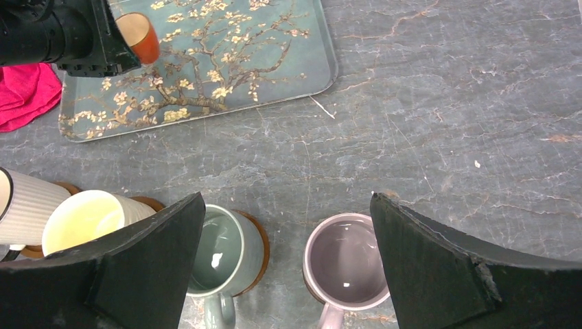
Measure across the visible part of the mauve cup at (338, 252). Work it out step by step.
True span ≈ 8.7 cm
Edge pixels: (330, 217), (353, 311)
Span in the image = √((353 − 330)² + (311 − 217)²) = 97 px
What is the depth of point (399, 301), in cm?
11.2
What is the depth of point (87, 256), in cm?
7.1
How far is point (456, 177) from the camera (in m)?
0.387
